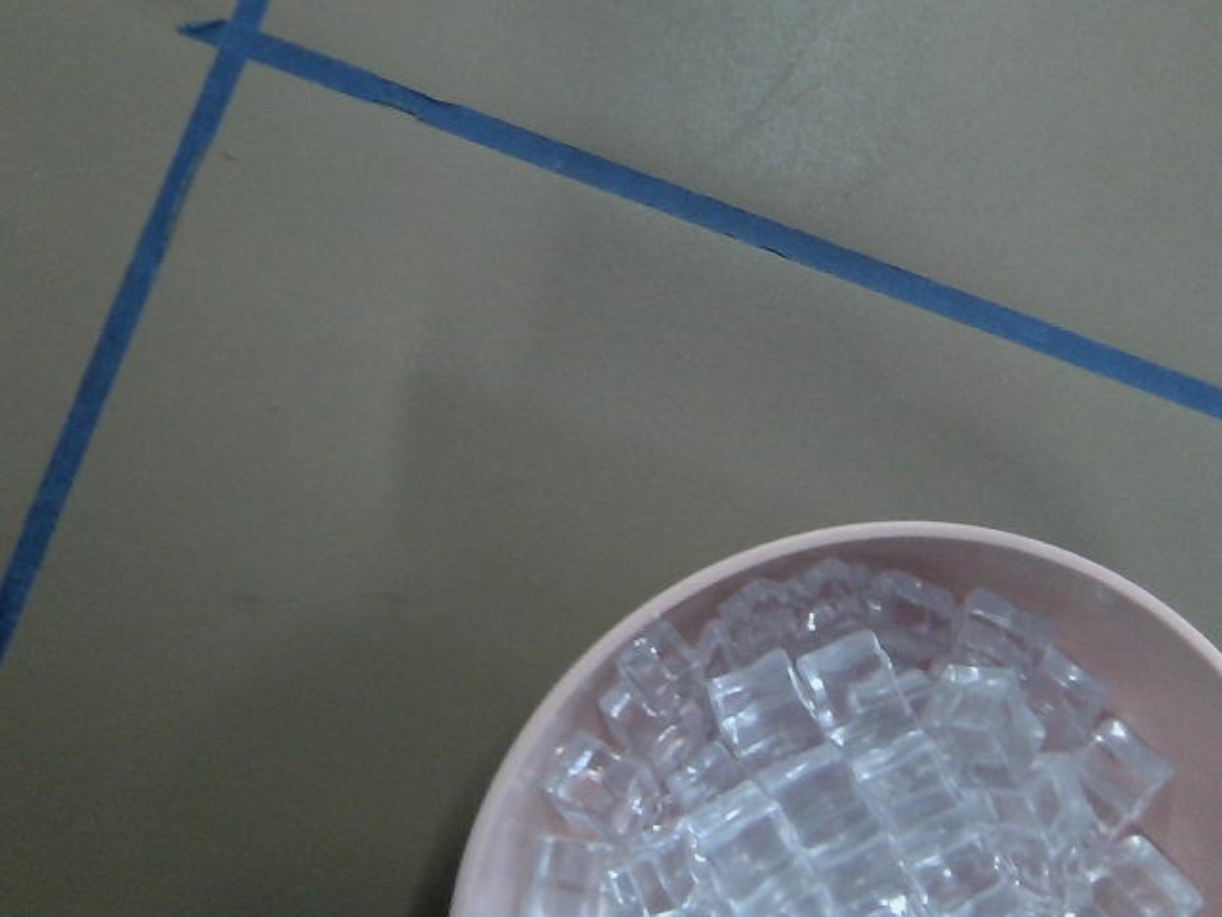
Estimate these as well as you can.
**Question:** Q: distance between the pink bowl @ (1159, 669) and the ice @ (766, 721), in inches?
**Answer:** Straight-line distance, the pink bowl @ (1159, 669) to the ice @ (766, 721): 3.9in.

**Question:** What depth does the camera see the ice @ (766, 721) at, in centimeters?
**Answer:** From the lens, the ice @ (766, 721) is about 23.8cm away.

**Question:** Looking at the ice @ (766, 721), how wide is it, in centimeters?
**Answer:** Width-wise, the ice @ (766, 721) comes in at 2.3cm.

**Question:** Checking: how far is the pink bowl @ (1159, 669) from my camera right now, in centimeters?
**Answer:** From the viewpoint of this photo, the pink bowl @ (1159, 669) is 21.9cm away.

